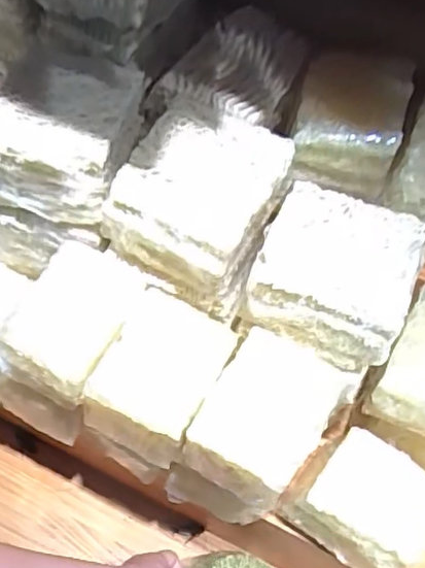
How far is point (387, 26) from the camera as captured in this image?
748 mm

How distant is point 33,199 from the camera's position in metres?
0.547

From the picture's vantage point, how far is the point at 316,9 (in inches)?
28.57

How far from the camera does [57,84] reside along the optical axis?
560 millimetres

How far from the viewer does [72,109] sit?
1.798 feet

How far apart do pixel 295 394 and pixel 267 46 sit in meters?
0.325

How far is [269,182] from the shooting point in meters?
0.526

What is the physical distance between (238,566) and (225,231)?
1.048 feet

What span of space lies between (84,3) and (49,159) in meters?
0.146

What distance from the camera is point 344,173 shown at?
1.929 ft

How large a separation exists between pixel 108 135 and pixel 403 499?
1.278ft

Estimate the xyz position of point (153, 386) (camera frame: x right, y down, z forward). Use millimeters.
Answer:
(-46, 80, 481)

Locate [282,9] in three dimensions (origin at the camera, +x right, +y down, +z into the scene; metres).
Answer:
(0.063, -0.259, 0.734)

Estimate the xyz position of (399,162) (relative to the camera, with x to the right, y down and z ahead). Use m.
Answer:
(0.149, -0.090, 0.581)

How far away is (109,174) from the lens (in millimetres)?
538

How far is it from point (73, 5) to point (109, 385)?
32.2 cm

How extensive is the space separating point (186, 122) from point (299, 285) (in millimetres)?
167

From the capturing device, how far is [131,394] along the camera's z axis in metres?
0.472
